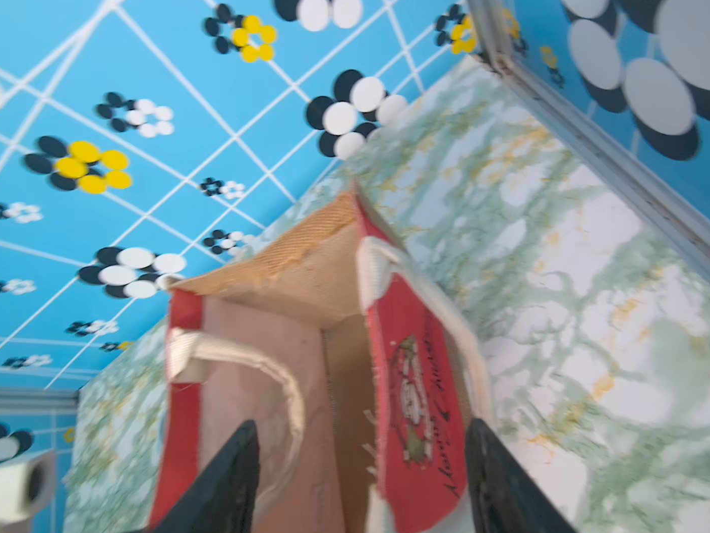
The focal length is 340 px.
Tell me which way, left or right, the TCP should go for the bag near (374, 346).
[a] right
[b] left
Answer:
[a] right
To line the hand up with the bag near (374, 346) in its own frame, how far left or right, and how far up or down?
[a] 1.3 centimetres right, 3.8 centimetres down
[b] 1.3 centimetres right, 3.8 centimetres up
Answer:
[a] 1.3 centimetres right, 3.8 centimetres down
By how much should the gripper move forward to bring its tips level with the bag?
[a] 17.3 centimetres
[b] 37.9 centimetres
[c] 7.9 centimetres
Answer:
[c] 7.9 centimetres
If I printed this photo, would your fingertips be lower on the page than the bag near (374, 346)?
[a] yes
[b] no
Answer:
[a] yes
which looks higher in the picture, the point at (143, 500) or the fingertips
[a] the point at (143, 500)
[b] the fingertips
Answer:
[b] the fingertips
